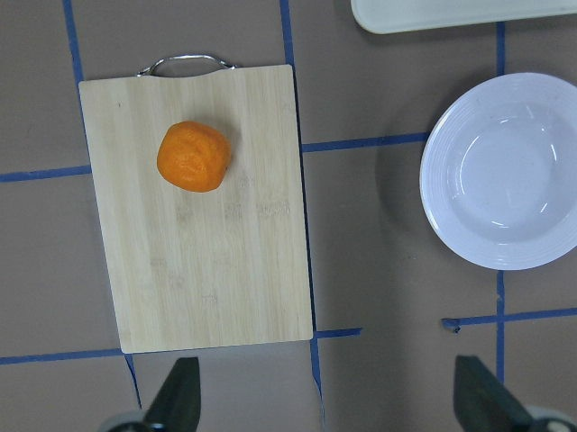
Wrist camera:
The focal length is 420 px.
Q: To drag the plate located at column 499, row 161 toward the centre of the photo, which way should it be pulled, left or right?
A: left
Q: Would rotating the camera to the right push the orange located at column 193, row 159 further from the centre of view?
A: yes
